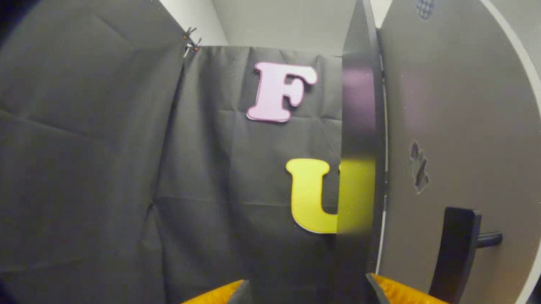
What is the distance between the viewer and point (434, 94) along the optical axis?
0.682 ft

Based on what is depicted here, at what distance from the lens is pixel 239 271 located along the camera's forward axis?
781 mm

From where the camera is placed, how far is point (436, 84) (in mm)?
201

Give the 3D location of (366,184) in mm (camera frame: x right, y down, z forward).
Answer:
(161, 61, 355)

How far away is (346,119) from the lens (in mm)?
567

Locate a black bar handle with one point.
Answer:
[456, 256]

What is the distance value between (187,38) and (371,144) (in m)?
1.186

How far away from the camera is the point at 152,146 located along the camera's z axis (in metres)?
0.833

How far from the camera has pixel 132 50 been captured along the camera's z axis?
692mm

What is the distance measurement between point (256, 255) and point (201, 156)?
498 millimetres

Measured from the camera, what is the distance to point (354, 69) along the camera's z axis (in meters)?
0.489

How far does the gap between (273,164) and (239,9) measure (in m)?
1.918

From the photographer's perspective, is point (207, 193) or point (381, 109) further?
point (207, 193)

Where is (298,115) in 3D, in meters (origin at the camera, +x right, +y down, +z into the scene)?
(0.116, -0.180, 0.973)

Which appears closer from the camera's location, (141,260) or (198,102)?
(141,260)

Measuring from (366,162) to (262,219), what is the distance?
59.2 centimetres

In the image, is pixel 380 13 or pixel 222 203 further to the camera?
pixel 222 203

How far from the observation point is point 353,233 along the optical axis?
1.313 ft
